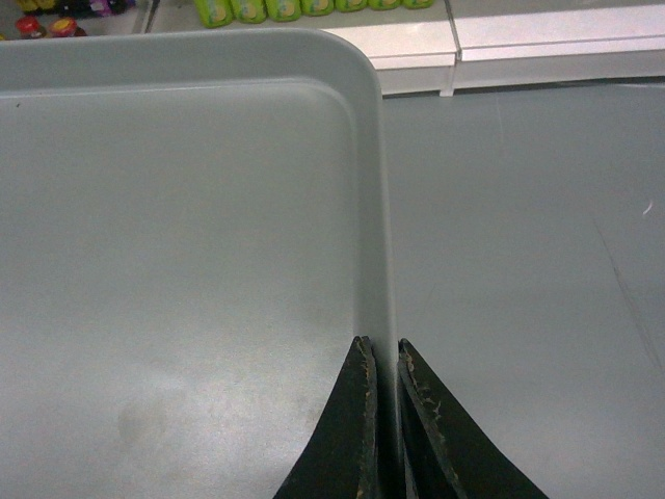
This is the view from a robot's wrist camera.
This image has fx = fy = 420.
Q: Quick check: how far is the spot at pixel 122,379 from the spot at pixel 464,420 (centimetres)?
A: 8.4 cm
Q: At what distance from the camera does the spot at pixel 223,336 appear (centimetres)?
A: 10.9 cm
Q: i need the depth for the spot at pixel 439,382
In centimetres, please.
A: 8.1 cm
Q: From where the camera stands, is the spot at pixel 134,394 or the spot at pixel 464,420 closer?
A: the spot at pixel 464,420
Q: Pick the farther one: the spot at pixel 122,379 or the spot at pixel 490,44.
A: the spot at pixel 490,44
